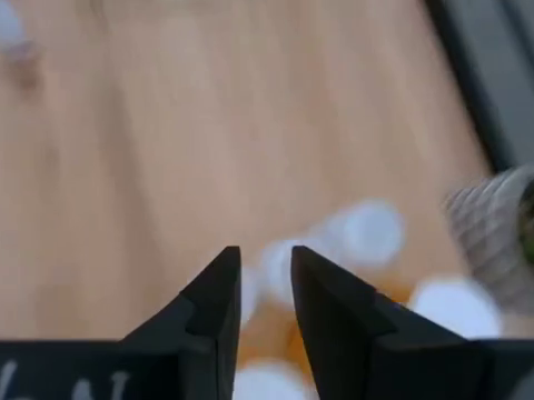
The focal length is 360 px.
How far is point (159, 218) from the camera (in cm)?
22.2
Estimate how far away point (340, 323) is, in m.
0.071
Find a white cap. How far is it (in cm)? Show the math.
Position in the image: (450, 300)
Edge pixels: (420, 284), (501, 325)
Span in pixels = sqrt((501 - 420)**2 + (325 - 284)**2) = 91 px
Physical span ~ 4.4 cm
Distance = focal length * physical span / span in pixels = 360 * 4.4 / 91 = 17.4 cm
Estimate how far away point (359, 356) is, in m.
0.063
